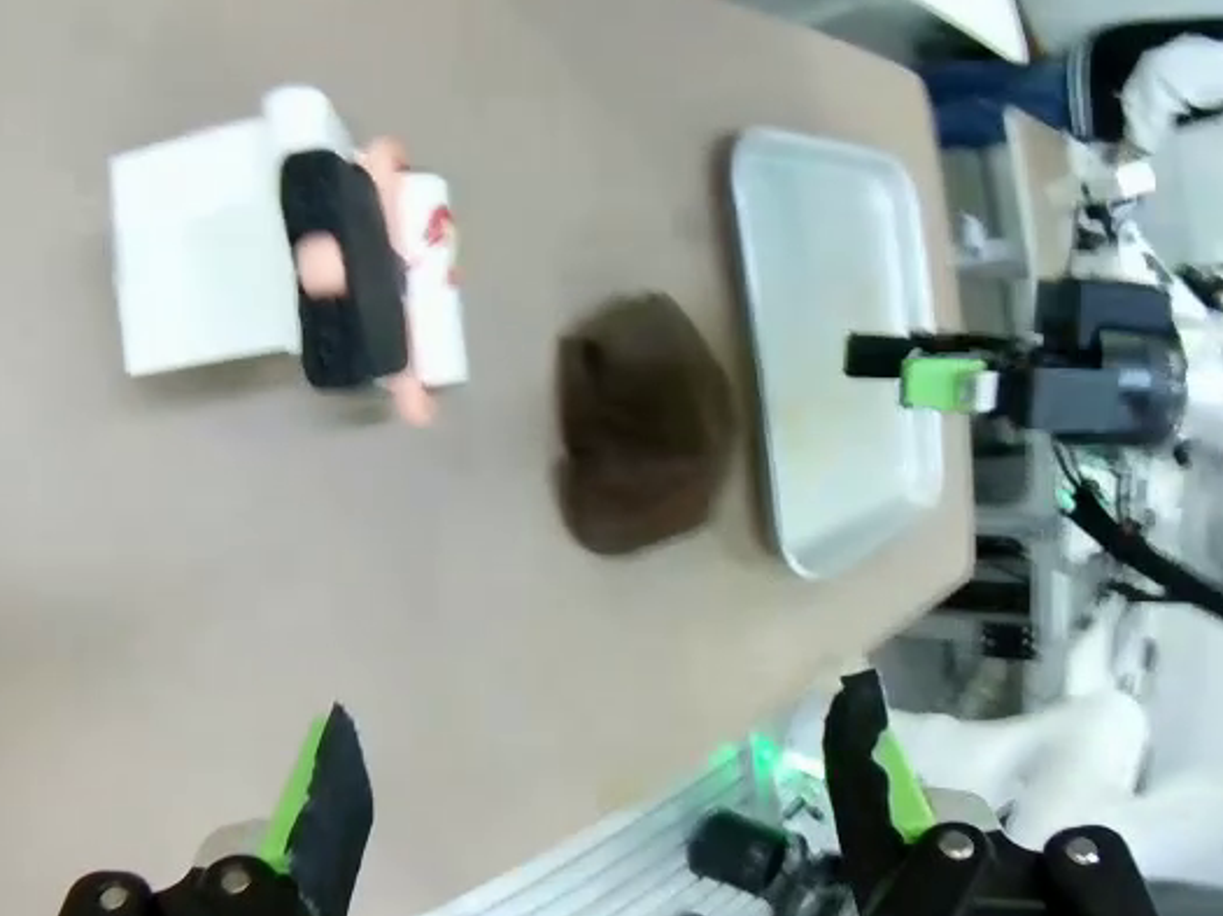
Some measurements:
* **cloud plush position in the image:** No cloud plush visible.
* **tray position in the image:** column 804, row 224
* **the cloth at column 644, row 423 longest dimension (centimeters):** 16.5
